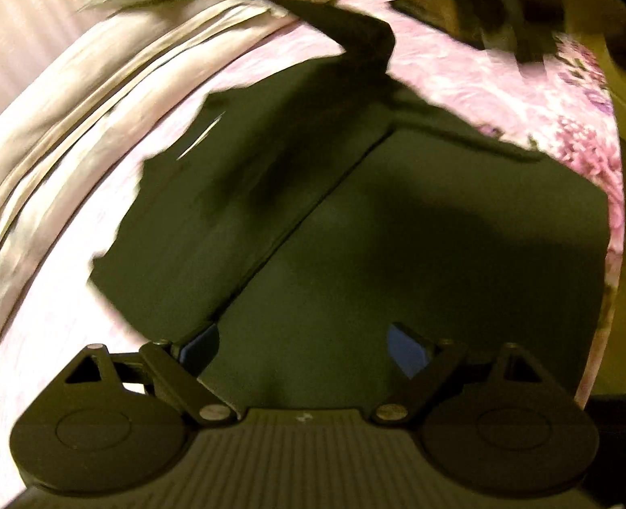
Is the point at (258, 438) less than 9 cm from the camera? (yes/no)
yes
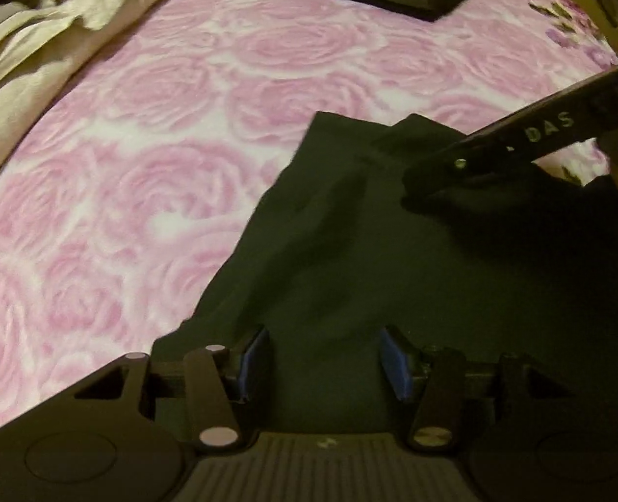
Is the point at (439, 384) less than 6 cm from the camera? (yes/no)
no
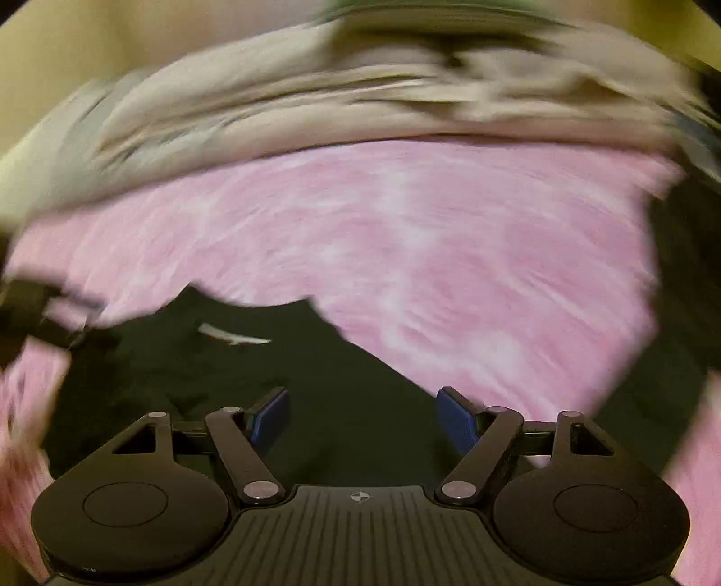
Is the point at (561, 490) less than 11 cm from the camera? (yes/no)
yes
